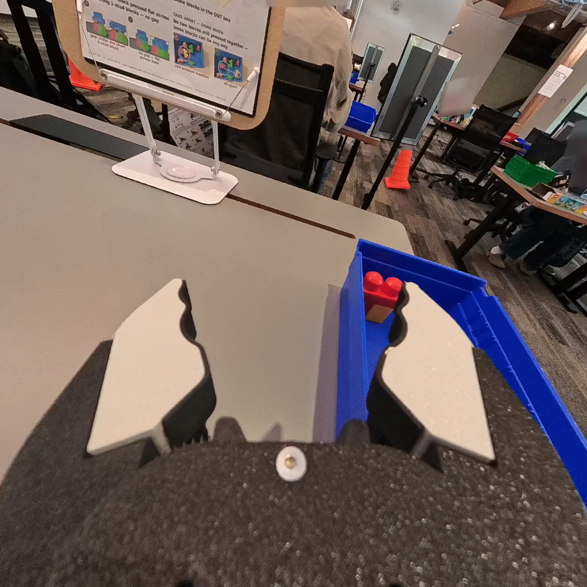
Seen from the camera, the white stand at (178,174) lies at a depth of 54.1 centimetres.
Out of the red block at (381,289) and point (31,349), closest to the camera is point (31,349).
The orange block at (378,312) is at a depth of 38.5 centimetres.
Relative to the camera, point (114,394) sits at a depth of 6.5 centimetres.
